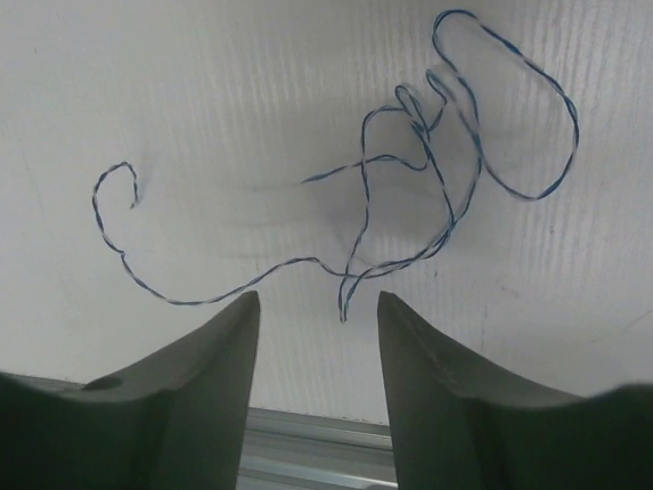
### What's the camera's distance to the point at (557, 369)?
It's 188 millimeters away.

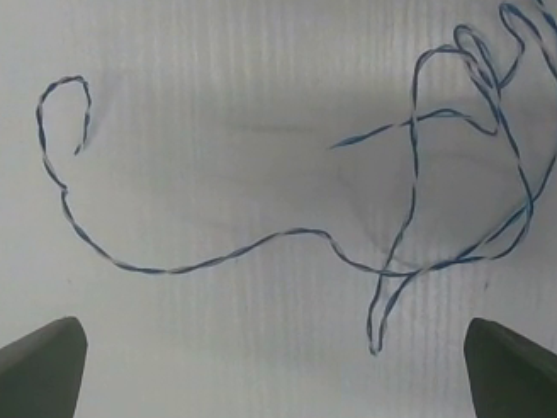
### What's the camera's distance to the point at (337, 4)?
It's 196 millimeters away.

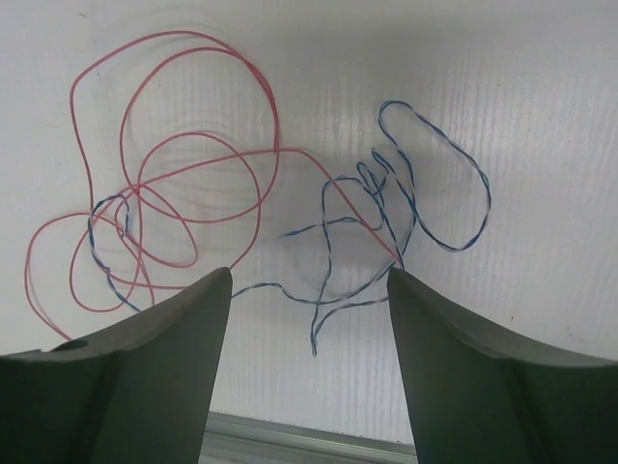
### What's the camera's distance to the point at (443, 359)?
It's 89 millimeters away.

